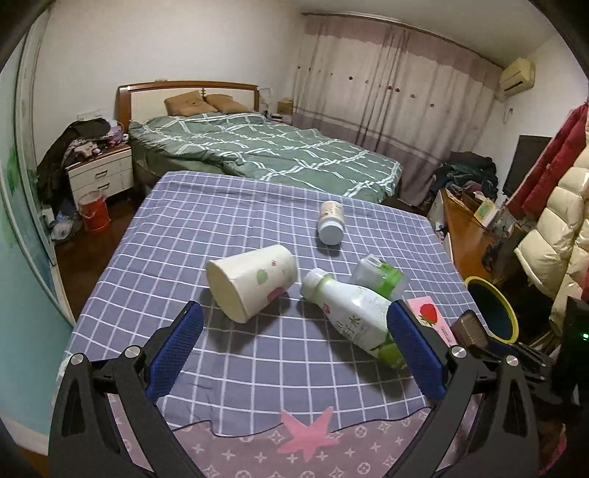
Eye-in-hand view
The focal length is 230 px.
<question>Checking: how far is the green-quilted bed at (265, 154) from my camera right now? (in centimetres) Answer in a sentence.</question>
<answer>The distance between the camera and the green-quilted bed at (265, 154) comes out to 126.1 centimetres.</answer>
<question>Depth estimate for the paper cup at (252, 281), please. (in centimetres) Answer in a sentence.</question>
<answer>The depth of the paper cup at (252, 281) is 21.1 centimetres.</answer>
<question>Compute the depth of the white-green bottle at (353, 316) in camera coordinates. (in centimetres) Answer in a sentence.</question>
<answer>The white-green bottle at (353, 316) sits 21.3 centimetres from the camera.</answer>
<question>Please identify which of the wooden desk at (468, 235) and the small white jar at (330, 223) is nearest the camera. Answer in a sentence.</question>
<answer>Comparing the wooden desk at (468, 235) with the small white jar at (330, 223), the nearer to the camera is the small white jar.</answer>
<question>is the purple checked cloth at (206, 235) further away than 51 centimetres from cam</question>
<answer>No</answer>
<question>What's the depth of the spot at pixel (320, 321) in this frame? (in centimetres) Answer in a sentence.</question>
<answer>In this image, the depth of the spot at pixel (320, 321) is roughly 25.1 centimetres.</answer>
